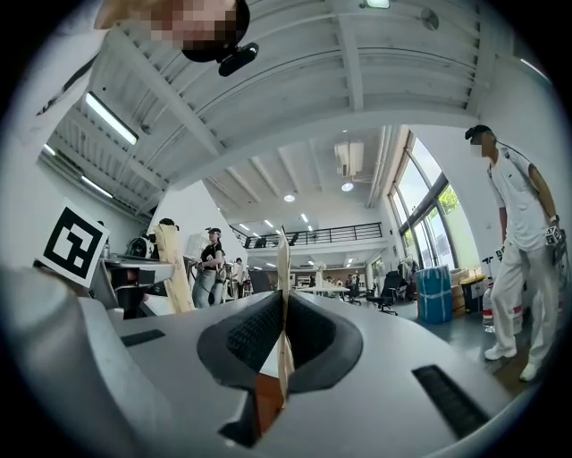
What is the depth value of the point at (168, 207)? 226.0 cm.
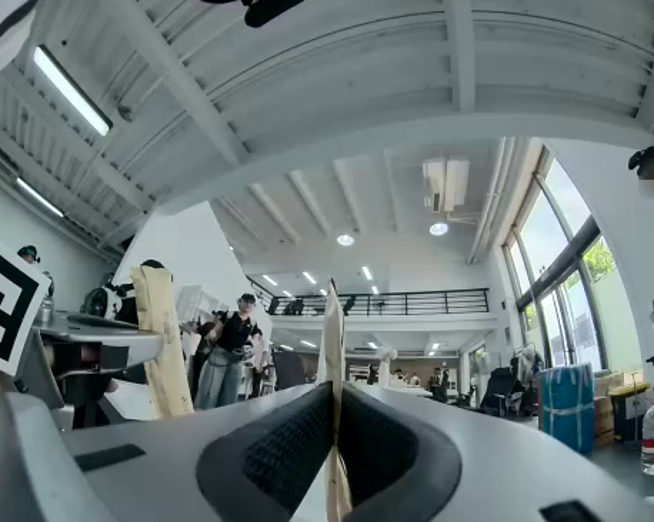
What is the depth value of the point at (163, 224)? 270.0 cm.
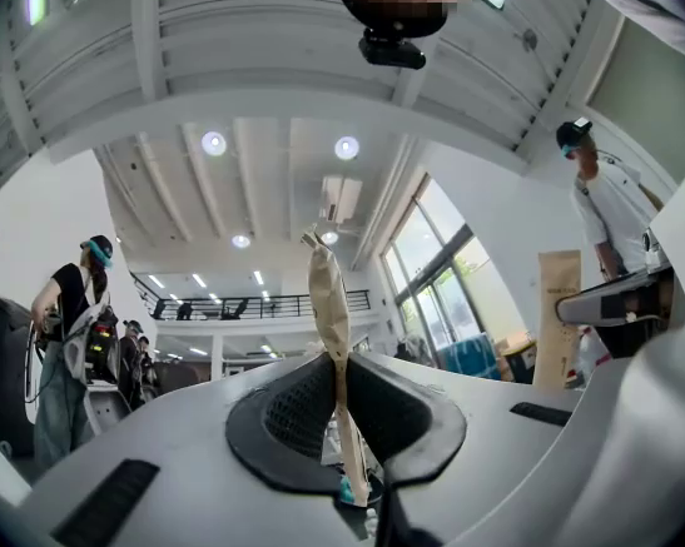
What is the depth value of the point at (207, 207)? 471.6 cm.
